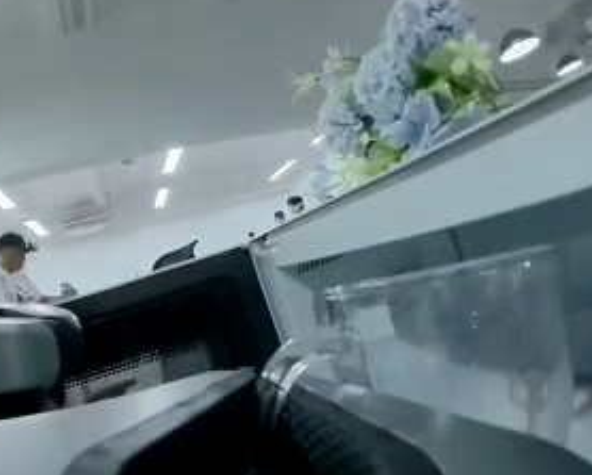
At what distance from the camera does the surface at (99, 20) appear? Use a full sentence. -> The camera depth at the surface at (99, 20) is 200 centimetres.
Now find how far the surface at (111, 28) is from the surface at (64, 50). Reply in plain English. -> Straight-line distance, the surface at (64, 50) to the surface at (111, 28): 42 centimetres.
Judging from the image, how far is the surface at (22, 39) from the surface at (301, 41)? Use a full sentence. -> The real-world distance between the surface at (22, 39) and the surface at (301, 41) is approximately 254 centimetres.
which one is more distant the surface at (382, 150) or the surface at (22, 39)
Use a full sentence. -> Of the pair the surface at (382, 150) and the surface at (22, 39), the one farther out is the surface at (22, 39).
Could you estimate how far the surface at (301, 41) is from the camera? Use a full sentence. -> The camera is separated from the surface at (301, 41) by 291 centimetres.
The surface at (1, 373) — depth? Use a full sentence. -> From the viewpoint of this photo, the surface at (1, 373) is 9 centimetres away.
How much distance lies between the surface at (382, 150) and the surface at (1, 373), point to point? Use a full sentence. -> The surface at (1, 373) lies at a distance from the surface at (382, 150) of about 21 centimetres.
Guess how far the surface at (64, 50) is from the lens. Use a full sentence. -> Along the camera's viewing axis, the surface at (64, 50) is 194 centimetres out.
